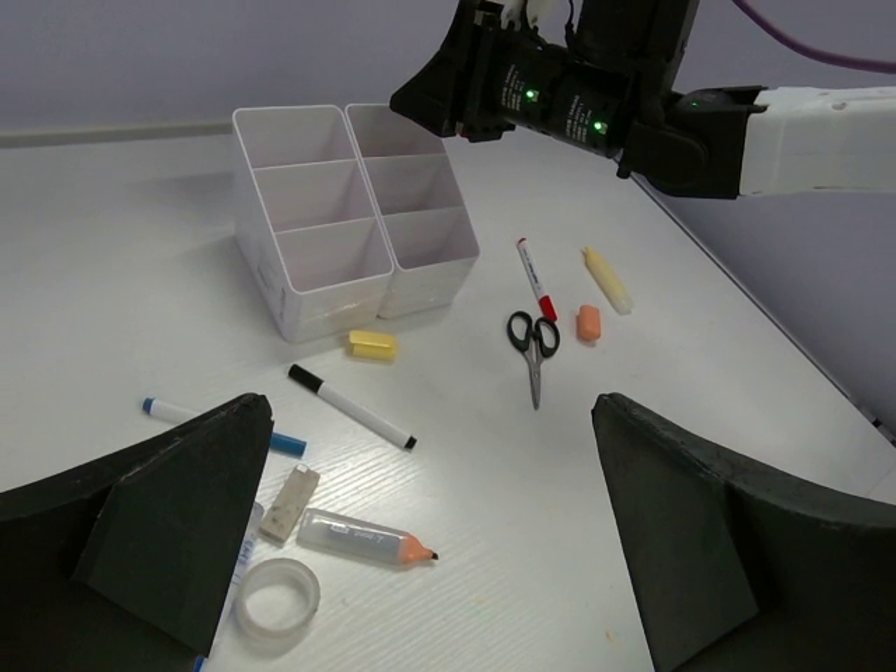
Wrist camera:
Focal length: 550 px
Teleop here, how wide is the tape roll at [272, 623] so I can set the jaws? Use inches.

Approximately 2.1 inches

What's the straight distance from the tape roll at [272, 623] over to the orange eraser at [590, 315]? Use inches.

Approximately 16.9 inches

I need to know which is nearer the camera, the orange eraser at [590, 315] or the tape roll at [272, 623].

The tape roll

